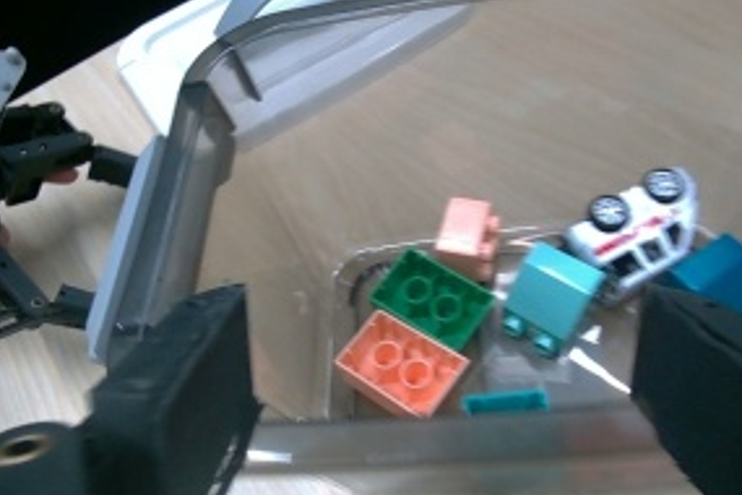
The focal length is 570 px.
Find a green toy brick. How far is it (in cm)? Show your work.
Position in the image: (430, 293)
Edges: (386, 271), (478, 325)
Apparent size = sqrt((478 - 386)^2 + (325 - 271)^2) = 107 px
Real size ≈ 4.9 cm
Distance from the camera = focal length * real size / apparent size = 570 * 4.9 / 107 = 26.1 cm
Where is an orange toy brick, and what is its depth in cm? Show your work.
Position in the image: (402, 360)
Edges: (380, 402), (418, 334)
Apparent size = sqrt((418 - 380)^2 + (402 - 334)^2) = 78 px
Real size ≈ 3.3 cm
Distance from the camera = focal length * real size / apparent size = 570 * 3.3 / 78 = 24.1 cm
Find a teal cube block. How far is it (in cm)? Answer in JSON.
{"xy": [553, 293], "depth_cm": 23.7}
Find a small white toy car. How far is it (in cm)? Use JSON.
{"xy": [636, 233], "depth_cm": 23.4}
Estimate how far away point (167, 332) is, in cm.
8.2
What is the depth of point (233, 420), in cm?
8.6
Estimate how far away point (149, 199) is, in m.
0.172
